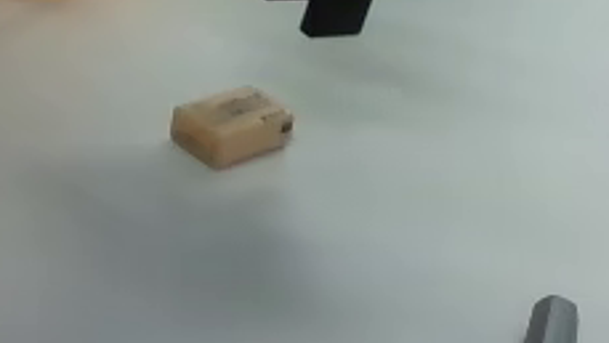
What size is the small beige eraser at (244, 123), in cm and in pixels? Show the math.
Actual span ≈ 3.4 cm
Endpoints: (180, 144), (286, 111)
Span in pixels = √((286 − 180)² + (144 − 111)²) = 111 px
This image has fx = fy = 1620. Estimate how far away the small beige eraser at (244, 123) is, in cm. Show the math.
Distance from the camera = focal length × actual span ÷ span in pixels = 1620 × 3.4 ÷ 111 = 49.6 cm
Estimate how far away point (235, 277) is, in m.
0.434
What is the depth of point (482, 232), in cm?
47.4
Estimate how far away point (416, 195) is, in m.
0.487
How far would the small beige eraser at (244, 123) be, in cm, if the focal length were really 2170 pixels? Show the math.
Distance from the camera = focal length × actual span ÷ span in pixels = 2170 × 3.4 ÷ 111 = 66.5 cm
